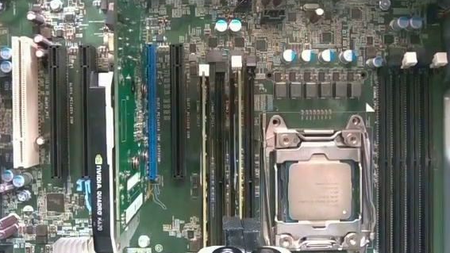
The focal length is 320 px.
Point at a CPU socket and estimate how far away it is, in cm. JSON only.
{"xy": [316, 171], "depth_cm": 21.3}
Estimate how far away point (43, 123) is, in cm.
21.6
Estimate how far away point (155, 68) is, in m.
0.215
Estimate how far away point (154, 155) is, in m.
0.212
